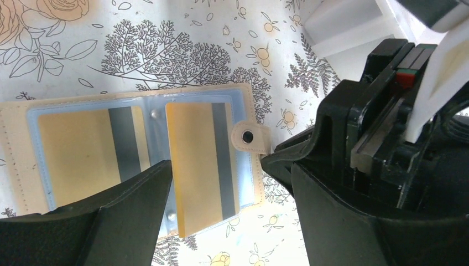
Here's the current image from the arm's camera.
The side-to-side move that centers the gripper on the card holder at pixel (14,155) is 5 in to the left.
